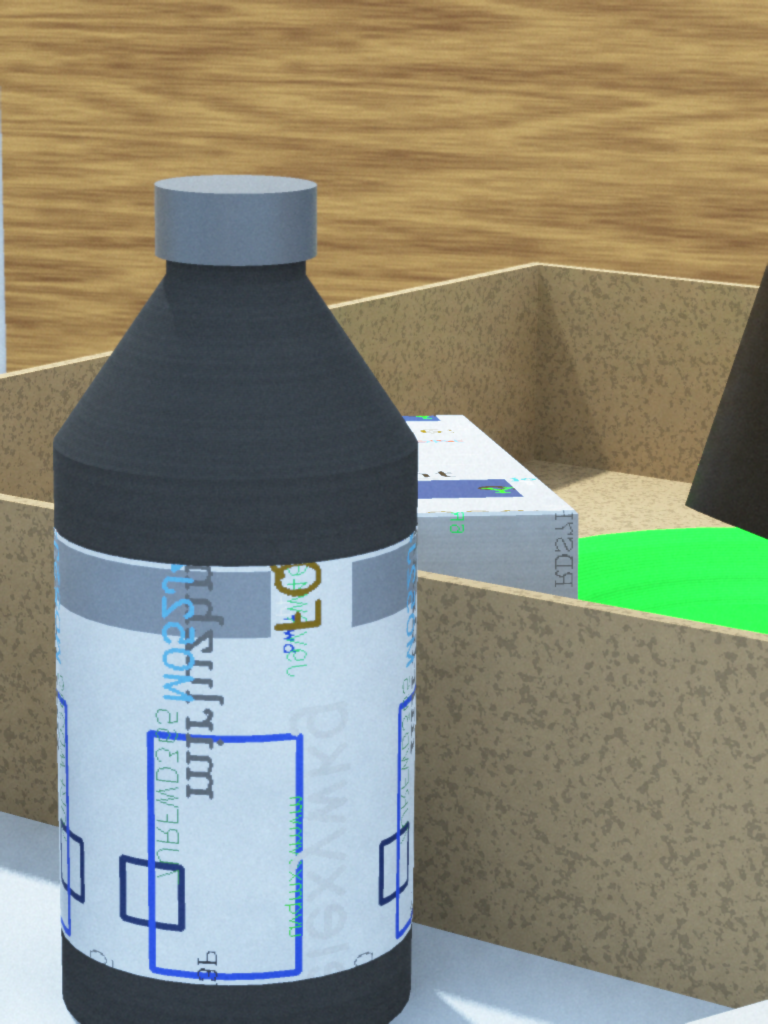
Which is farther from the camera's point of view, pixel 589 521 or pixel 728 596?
pixel 589 521

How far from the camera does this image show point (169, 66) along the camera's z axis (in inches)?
135.86

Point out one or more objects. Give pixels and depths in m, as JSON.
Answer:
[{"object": "bottle", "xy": [236, 642], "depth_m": 0.495}]

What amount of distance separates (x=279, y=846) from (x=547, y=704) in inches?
2.87

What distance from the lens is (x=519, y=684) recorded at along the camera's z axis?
1.818 ft

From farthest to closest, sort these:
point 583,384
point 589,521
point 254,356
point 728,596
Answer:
point 583,384, point 589,521, point 728,596, point 254,356

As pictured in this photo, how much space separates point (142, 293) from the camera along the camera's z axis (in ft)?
11.566

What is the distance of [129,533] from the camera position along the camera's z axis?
495 mm

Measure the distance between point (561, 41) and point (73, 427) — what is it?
2890 millimetres

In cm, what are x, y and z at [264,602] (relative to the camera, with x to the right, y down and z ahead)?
(-2.1, 1.6, 49.4)

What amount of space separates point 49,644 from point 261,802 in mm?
137

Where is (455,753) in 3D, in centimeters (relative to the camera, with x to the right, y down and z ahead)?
(1.5, 4.9, 56.7)

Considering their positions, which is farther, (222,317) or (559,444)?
(559,444)

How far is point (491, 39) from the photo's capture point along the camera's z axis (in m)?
3.352

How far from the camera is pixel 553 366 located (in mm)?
1004

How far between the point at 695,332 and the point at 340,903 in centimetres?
48.8

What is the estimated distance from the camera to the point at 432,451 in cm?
71.4

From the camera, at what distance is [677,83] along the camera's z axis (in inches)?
130.43
